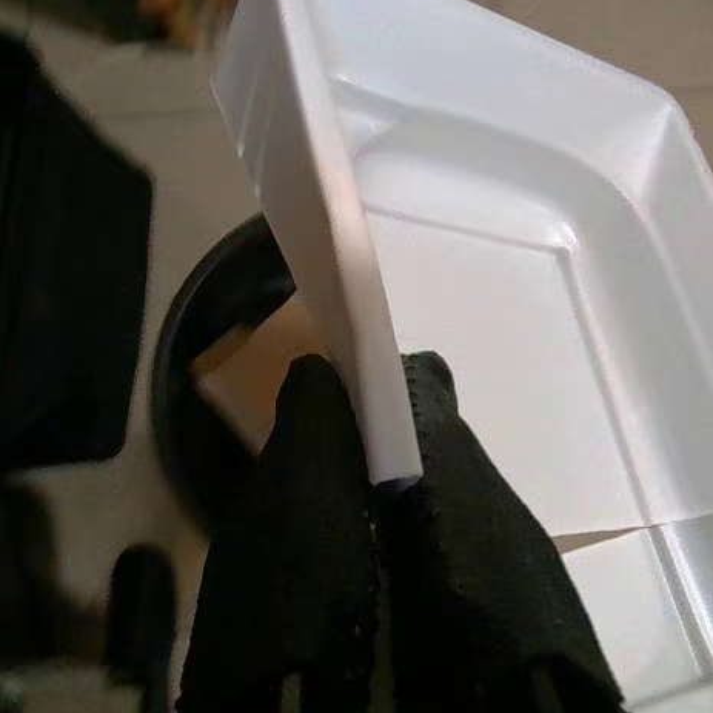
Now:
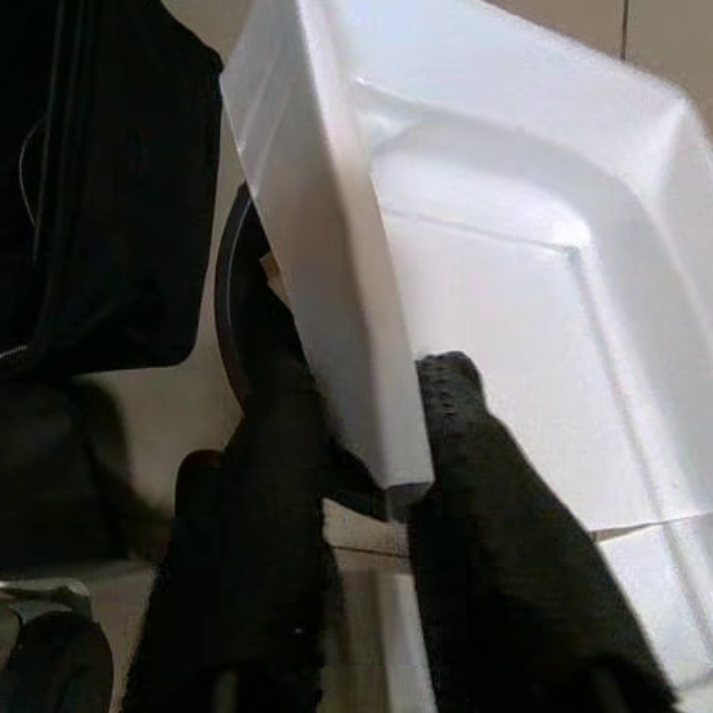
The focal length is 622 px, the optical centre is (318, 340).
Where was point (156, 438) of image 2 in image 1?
[85, 536]
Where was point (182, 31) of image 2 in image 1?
[117, 151]
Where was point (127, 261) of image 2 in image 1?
[62, 361]
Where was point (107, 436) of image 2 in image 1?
[33, 538]
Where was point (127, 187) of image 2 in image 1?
[63, 292]
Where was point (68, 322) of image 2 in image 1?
[3, 422]
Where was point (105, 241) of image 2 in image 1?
[42, 343]
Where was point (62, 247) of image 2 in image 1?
[0, 350]
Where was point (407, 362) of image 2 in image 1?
moved
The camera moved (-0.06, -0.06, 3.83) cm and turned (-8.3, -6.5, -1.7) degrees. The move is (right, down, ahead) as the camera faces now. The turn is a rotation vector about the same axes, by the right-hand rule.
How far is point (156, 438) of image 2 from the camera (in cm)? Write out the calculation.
In image 1: (85, 536)
Lens distortion: small
With the camera's turn undone = (85, 536) rotated by (8.3, 6.5, 1.7) degrees = (165, 430)
Parallax in x = 165 − 156 = 9 px, too small to triangulate
Estimated depth ≈ 61.9 cm
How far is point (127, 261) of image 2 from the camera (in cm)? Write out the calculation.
In image 1: (62, 361)
Lens distortion: small
With the camera's turn undone = (62, 361) rotated by (8.3, 6.5, 1.7) degrees = (141, 265)
Parallax in x = 141 − 127 = 14 px
Pixels from centre = 141 − 318 = -177 px
Depth = (focal length × move right − pixels from centre × move ahead) / parallax = (622 × (-0.06) − (-177) × 3.83) / 14 = (-37.32 − (-677.91)) / 14 = 640.59 / 14 = 45.8 cm
